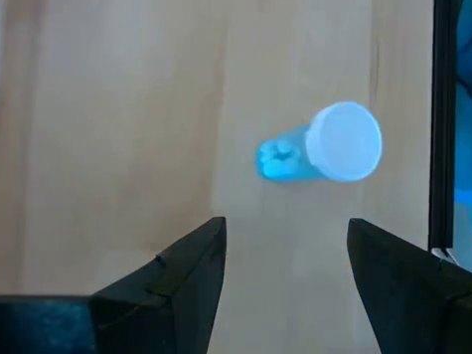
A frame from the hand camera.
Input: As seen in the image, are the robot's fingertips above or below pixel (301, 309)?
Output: In the image, the robot's fingertips are above pixel (301, 309).
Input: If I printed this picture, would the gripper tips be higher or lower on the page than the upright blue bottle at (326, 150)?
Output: In the picture, the gripper tips appear lower than the upright blue bottle at (326, 150).
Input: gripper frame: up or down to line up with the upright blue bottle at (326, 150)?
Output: It's up.
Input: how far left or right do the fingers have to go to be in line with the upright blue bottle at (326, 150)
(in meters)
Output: Around 0.011 meters right.
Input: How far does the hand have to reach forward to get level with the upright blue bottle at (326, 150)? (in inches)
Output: Roughly 0.3 inches.
